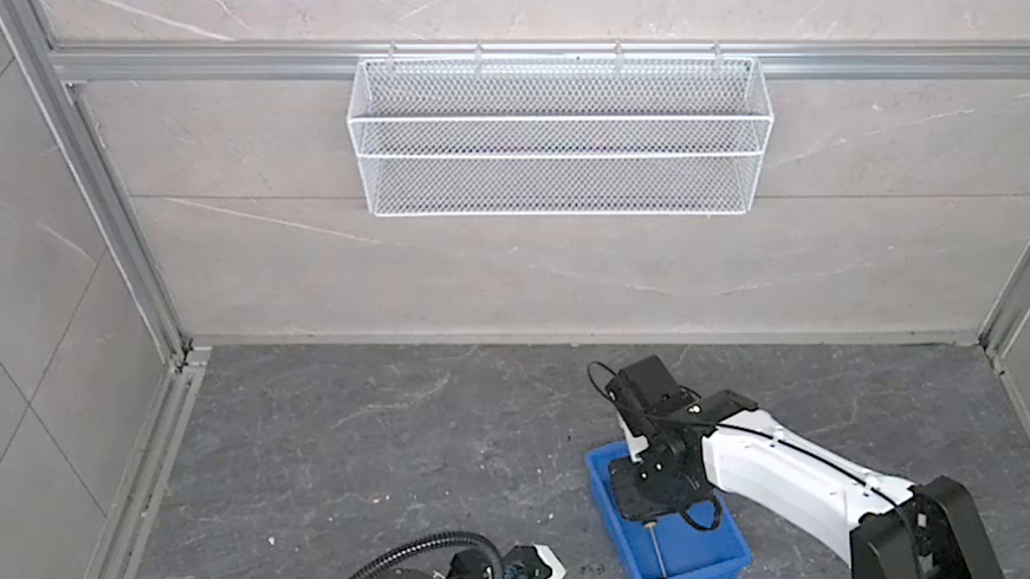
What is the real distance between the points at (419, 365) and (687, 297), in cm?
39.1
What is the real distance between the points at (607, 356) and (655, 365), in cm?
38.8
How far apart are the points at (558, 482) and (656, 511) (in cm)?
19.8
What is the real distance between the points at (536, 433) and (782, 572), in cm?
35.4
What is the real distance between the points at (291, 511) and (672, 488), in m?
0.48
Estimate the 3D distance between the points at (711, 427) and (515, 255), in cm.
51.7
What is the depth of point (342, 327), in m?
1.27
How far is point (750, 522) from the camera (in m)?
1.05
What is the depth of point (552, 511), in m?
1.05
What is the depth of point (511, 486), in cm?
107.7
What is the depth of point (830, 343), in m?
1.25
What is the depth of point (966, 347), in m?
1.26
